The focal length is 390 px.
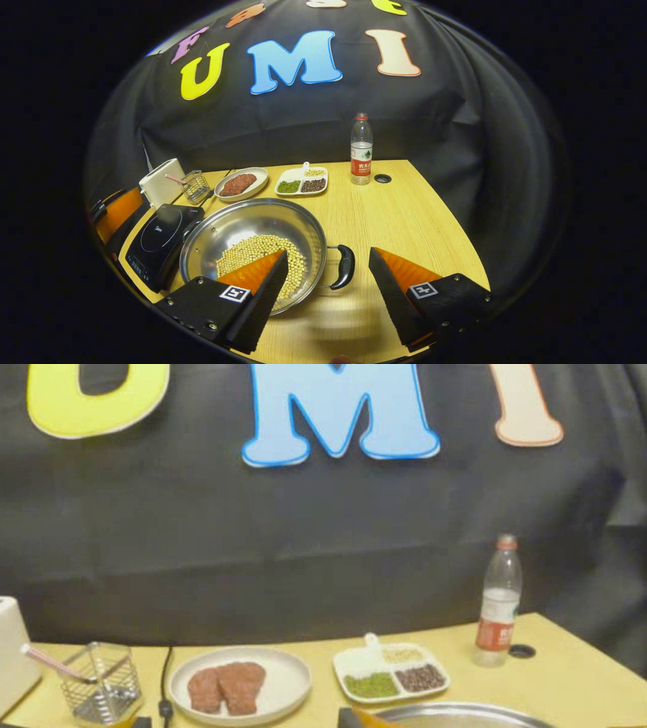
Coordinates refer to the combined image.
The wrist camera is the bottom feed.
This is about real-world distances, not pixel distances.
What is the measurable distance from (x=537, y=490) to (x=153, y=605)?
2.845ft

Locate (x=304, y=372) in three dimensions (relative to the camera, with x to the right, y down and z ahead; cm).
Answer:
(-1.9, -37.4, 66.9)

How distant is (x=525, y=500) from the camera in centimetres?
77.4

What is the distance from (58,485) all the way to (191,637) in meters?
0.438

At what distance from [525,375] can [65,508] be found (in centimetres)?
105.2

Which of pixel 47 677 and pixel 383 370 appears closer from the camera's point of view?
pixel 47 677

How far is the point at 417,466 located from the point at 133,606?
25.05 inches

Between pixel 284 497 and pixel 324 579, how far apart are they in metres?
0.190

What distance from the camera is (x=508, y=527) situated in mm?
777

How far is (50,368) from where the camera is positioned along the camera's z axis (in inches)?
22.27

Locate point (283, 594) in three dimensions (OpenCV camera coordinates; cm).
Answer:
(-7.4, 10.4, 72.2)

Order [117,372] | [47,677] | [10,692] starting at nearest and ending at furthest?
[10,692], [47,677], [117,372]

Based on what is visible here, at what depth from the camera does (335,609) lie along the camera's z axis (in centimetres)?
74.3

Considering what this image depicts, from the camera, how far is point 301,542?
71.2 centimetres

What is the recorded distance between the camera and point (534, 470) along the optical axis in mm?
769

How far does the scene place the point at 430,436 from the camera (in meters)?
0.725

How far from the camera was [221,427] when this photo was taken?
65.7 centimetres

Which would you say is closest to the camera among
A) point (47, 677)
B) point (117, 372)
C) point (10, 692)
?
point (10, 692)

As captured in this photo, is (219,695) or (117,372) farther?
(117,372)

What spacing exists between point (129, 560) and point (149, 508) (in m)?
0.121

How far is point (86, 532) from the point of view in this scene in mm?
638

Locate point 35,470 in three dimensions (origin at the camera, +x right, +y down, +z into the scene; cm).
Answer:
(-55.6, -17.9, 59.4)
